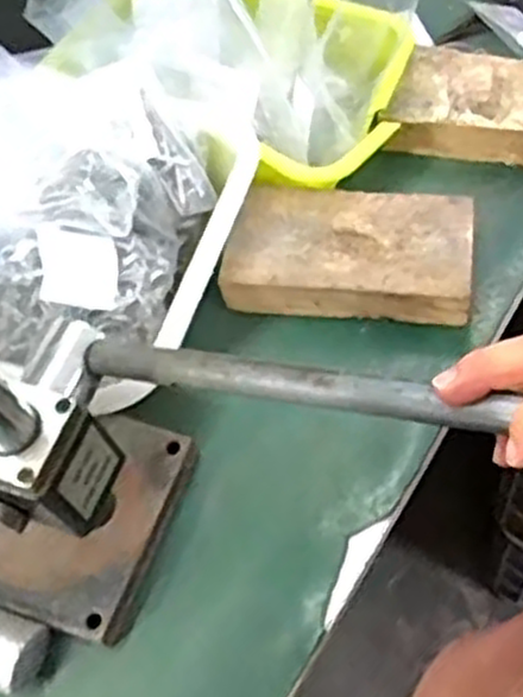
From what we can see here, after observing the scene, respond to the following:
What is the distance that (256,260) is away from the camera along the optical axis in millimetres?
633

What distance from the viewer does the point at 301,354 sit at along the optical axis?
0.65 m

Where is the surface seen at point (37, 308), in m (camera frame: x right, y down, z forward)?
(-0.139, -0.027, 0.571)

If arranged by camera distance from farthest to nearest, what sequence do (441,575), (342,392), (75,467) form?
1. (441,575)
2. (75,467)
3. (342,392)

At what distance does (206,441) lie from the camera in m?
0.61

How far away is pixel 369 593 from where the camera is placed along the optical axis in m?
1.29

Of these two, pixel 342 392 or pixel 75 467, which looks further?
pixel 75 467

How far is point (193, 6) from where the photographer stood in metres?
0.62

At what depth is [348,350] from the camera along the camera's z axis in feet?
2.12

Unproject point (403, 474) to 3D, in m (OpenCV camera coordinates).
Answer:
(0.094, 0.082, 0.580)

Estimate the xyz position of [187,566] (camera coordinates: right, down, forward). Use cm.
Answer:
(-4.5, 13.8, 59.2)

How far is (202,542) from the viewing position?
59.6cm

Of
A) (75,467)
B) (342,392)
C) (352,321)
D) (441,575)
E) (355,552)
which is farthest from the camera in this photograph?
(441,575)

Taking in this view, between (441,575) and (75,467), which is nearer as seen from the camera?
(75,467)

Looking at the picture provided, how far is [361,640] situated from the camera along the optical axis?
1.28 meters

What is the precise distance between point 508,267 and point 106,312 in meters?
0.30

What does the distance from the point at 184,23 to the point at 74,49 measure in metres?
0.09

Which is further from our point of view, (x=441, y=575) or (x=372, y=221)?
(x=441, y=575)

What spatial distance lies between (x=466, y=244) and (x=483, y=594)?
31.77 inches

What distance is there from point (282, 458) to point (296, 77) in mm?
281

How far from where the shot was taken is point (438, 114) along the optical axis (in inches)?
26.33

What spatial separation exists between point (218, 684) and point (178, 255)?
0.920ft

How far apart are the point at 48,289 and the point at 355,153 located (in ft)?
0.84
